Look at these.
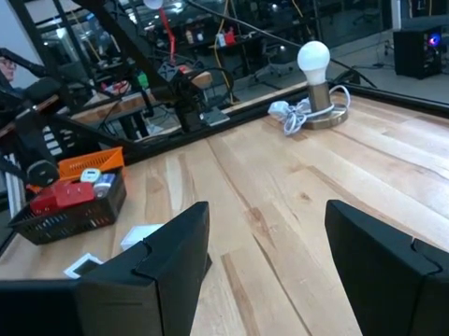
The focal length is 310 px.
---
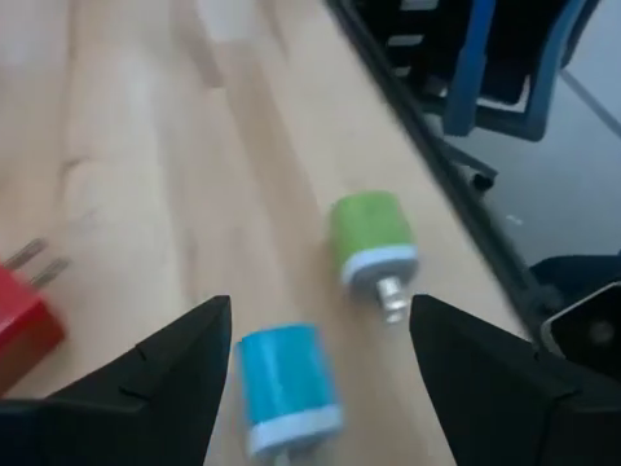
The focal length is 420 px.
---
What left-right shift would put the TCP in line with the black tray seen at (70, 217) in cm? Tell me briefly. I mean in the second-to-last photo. Should be 26.7 cm left.
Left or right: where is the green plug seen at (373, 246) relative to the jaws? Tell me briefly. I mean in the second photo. Looks like right.
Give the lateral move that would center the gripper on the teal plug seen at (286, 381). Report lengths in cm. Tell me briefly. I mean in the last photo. Estimate: 1.0 cm left.
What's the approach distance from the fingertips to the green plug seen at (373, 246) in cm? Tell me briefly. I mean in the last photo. I'd say 5.3 cm.
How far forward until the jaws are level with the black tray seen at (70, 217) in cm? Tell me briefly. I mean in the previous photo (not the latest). 29.3 cm or so.
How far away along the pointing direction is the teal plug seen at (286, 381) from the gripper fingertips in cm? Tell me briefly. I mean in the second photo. Around 1.0 cm forward.
